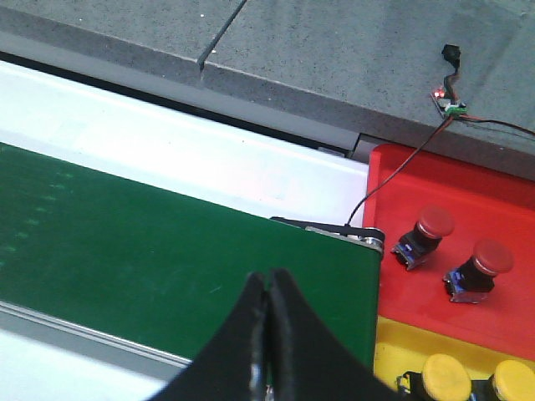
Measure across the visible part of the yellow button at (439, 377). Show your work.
Physical size ≈ 3.6 cm
Edges: (422, 377), (469, 377)
Apparent size = 469 - 422 = 47 px
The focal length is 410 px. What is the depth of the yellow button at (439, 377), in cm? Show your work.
Distance = focal length * physical size / apparent size = 410 * 3.6 / 47 = 31.4 cm
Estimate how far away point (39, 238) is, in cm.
35.6
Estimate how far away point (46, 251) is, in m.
0.349
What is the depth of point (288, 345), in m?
0.077
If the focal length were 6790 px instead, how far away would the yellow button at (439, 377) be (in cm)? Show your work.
Distance = focal length * physical size / apparent size = 6790 * 3.6 / 47 = 520.1 cm
